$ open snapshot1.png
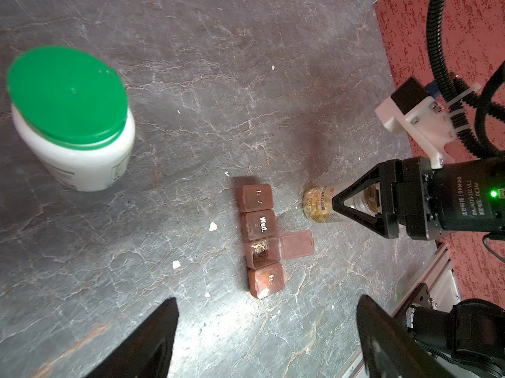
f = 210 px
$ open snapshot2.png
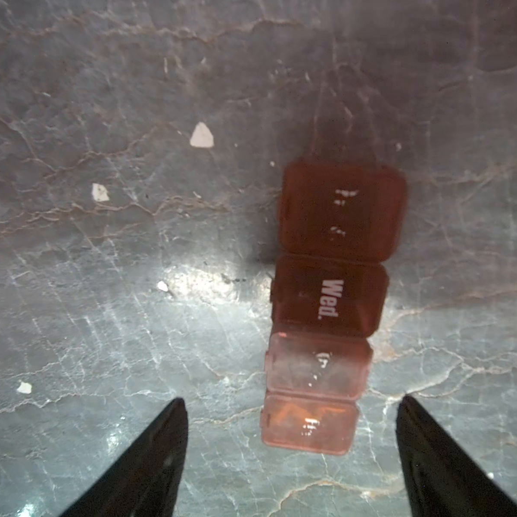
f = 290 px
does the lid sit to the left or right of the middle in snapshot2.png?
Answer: right
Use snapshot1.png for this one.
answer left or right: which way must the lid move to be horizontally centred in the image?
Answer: right
